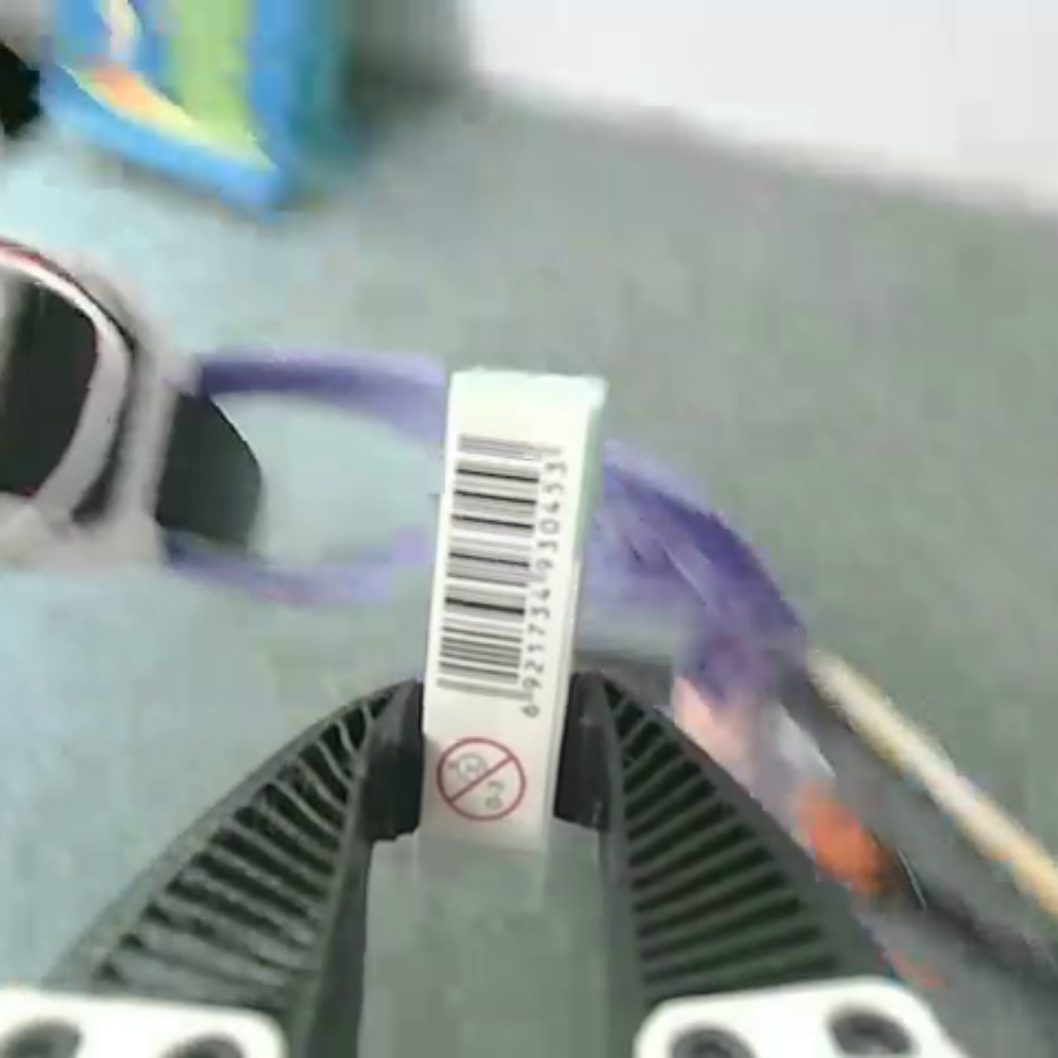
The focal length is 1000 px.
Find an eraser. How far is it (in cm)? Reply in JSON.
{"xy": [514, 583], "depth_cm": 11.8}
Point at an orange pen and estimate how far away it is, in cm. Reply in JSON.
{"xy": [843, 847], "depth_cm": 29.6}
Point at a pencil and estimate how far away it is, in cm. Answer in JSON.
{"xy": [1021, 858], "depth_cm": 28.8}
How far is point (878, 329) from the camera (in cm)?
43.3
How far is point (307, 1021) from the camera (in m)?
0.076
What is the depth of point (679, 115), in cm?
52.3
